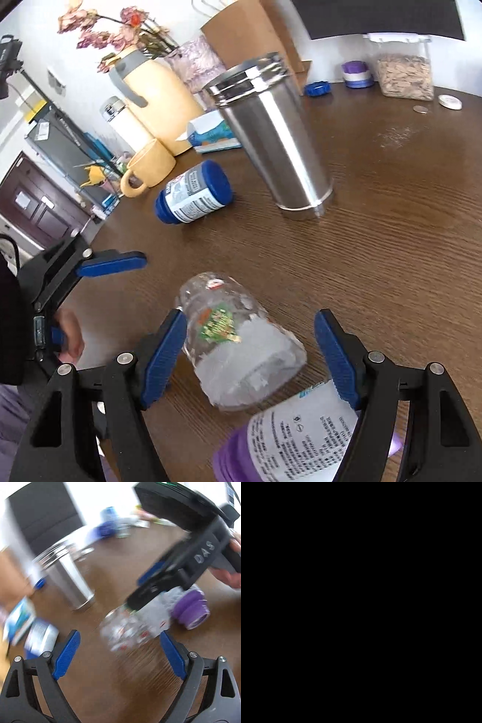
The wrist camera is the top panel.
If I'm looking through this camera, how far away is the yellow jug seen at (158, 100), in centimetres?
Around 40.2 centimetres.
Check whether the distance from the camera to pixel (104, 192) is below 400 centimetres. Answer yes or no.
Yes.
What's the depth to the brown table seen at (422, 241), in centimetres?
Around 14.2 centimetres.
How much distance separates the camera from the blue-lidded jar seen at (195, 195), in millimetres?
Around 258 millimetres.
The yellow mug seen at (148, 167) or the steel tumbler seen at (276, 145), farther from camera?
The yellow mug.
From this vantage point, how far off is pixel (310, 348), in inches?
Around 5.8 inches.
